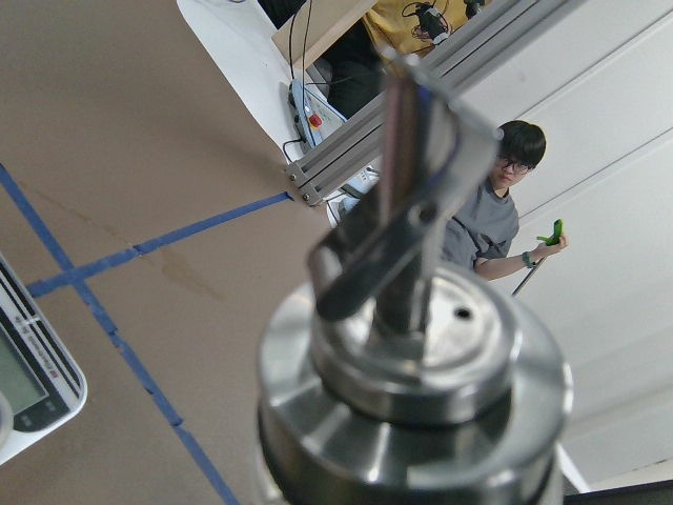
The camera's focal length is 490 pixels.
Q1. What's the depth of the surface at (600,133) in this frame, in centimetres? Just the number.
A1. 221.3

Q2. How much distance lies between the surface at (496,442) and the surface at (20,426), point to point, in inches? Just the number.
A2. 9.4

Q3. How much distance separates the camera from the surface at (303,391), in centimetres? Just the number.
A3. 14.0

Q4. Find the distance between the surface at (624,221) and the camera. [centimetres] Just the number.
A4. 227.3

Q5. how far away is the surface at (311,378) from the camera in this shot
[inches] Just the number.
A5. 5.6

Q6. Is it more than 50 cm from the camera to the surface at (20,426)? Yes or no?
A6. No.

